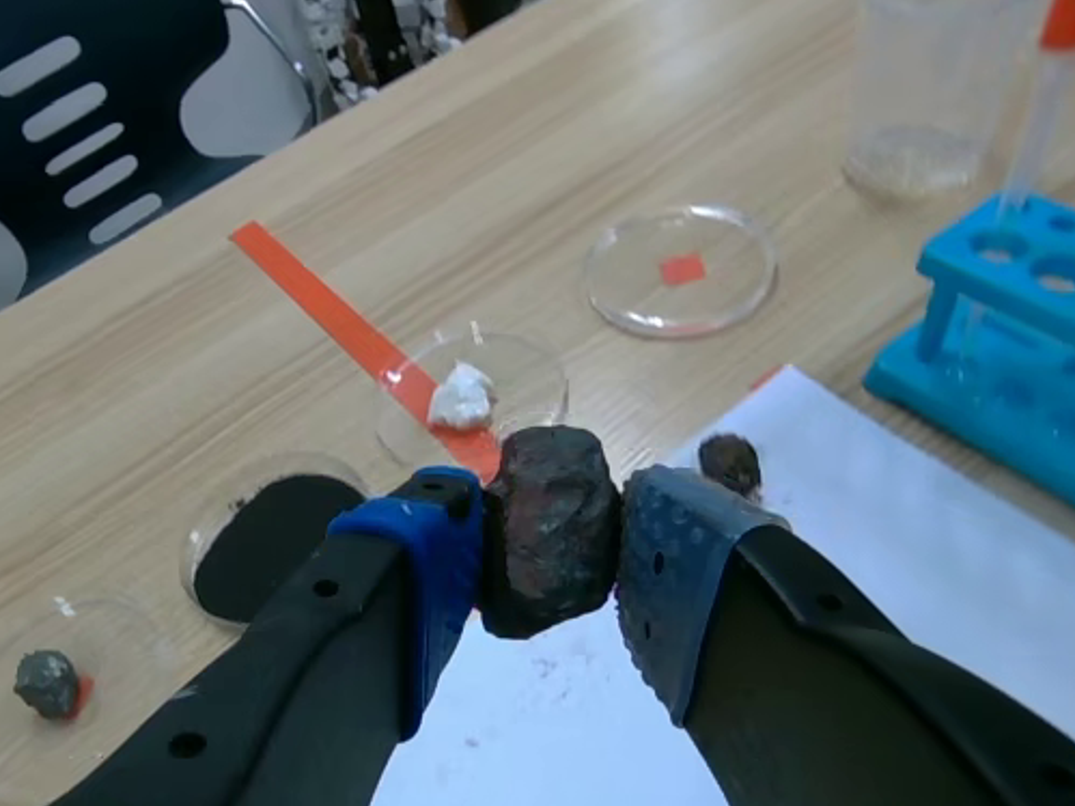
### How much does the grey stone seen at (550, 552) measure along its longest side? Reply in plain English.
I make the grey stone seen at (550, 552) about 1.3 inches.

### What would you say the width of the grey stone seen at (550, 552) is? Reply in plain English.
That'd be about 0.8 inches.

